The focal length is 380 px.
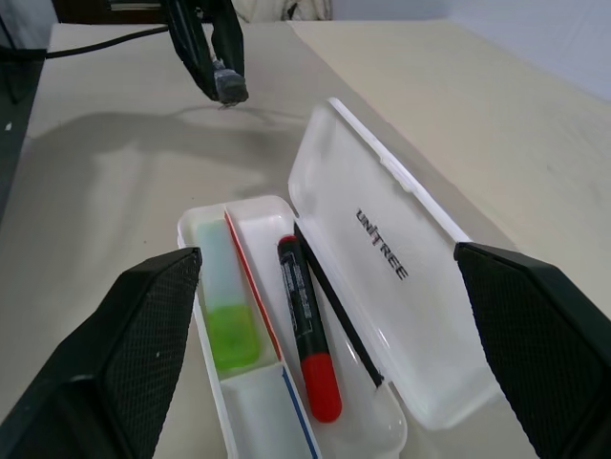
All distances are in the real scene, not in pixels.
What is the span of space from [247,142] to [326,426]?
277 millimetres

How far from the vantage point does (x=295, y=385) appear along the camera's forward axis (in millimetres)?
217

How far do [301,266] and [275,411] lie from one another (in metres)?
0.093

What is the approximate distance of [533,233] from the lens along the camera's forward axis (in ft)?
1.146

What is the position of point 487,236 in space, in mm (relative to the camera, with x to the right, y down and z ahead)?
(169, 4, 341)

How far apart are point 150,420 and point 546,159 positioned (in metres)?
0.509

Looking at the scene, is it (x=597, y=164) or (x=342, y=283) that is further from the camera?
(x=597, y=164)

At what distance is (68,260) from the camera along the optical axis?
0.267 m

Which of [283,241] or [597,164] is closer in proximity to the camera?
[283,241]

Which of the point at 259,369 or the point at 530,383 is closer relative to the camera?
the point at 530,383

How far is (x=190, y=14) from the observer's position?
0.213 metres

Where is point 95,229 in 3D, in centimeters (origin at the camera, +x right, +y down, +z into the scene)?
(-15.7, -0.2, 28.9)

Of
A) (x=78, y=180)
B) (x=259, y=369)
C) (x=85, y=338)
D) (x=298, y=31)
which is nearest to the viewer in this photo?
(x=85, y=338)

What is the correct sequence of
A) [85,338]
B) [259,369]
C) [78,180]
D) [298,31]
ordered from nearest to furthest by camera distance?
[85,338] < [259,369] < [78,180] < [298,31]

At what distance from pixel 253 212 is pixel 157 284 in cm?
23.7

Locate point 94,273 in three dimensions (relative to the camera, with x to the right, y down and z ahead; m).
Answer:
(-0.143, 0.029, 0.261)

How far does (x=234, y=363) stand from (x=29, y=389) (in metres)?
0.171

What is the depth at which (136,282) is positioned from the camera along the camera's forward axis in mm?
71

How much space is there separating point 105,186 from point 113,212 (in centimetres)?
3.6

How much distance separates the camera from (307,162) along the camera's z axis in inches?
11.64

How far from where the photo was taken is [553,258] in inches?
12.94

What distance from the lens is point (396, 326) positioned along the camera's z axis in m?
0.217

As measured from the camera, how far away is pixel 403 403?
216 millimetres
